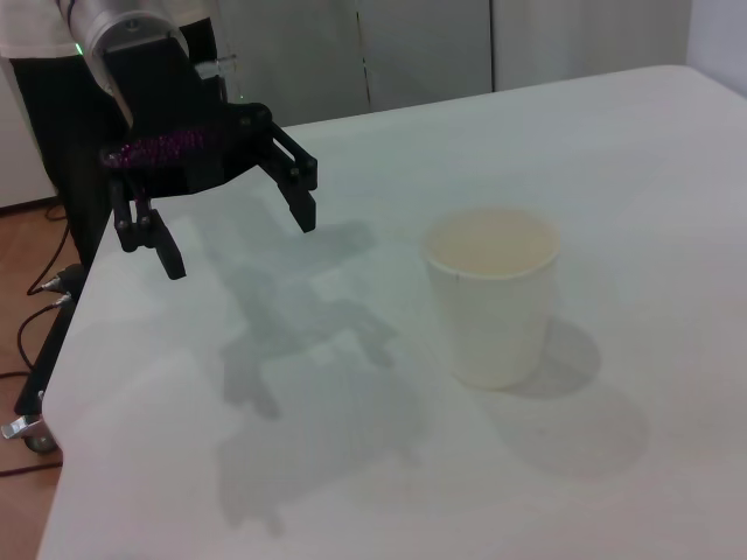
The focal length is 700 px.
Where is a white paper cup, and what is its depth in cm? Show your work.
Position in the image: (491, 257)
Edge pixels: (482, 209), (522, 378)
Apparent span = sqrt((522 - 482)**2 + (378 - 209)**2) = 174 px
Physical span ~ 9.7 cm
Depth = focal length * physical span / apparent span = 700 * 9.7 / 174 = 39.0 cm
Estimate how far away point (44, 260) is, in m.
1.880
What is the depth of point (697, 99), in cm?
70.9
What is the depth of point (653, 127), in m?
0.664
